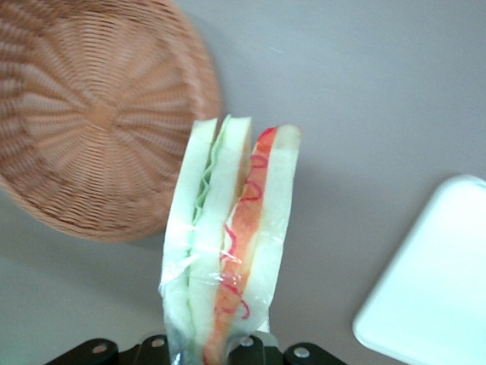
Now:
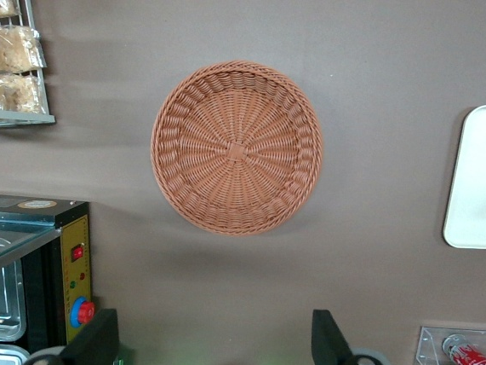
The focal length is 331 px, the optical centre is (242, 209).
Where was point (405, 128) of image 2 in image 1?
[355, 169]
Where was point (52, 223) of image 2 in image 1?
out of view
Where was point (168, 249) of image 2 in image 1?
out of view
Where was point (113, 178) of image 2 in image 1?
out of view
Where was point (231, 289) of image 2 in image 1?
[66, 290]
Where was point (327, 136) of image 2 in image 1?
hidden
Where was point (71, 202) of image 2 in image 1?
out of view
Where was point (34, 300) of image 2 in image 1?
out of view
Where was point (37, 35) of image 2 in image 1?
out of view
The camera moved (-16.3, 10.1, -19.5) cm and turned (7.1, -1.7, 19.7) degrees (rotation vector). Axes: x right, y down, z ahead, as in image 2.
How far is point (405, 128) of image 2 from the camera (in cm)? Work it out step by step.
In image 1: (355, 169)
Lens distortion: small
Without the rotation = (355, 169) rotated by (-7.1, 1.7, -19.7) degrees = (351, 172)
Parallax in x = 351 − 405 = -54 px
Pixels from centre = 351 − 242 = 109 px
Depth = (focal length × move right − pixels from centre × move ahead) ÷ parallax = (331 × (-16.3) − 109 × (-19.5)) ÷ (-54) = (-5395.3 − (-2125.5)) ÷ (-54) = -3269.8 ÷ (-54) = 60.6 cm
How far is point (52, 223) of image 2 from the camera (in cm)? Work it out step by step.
In image 1: out of view, so can't triangulate
Depth by eye ≈ 53.1 cm
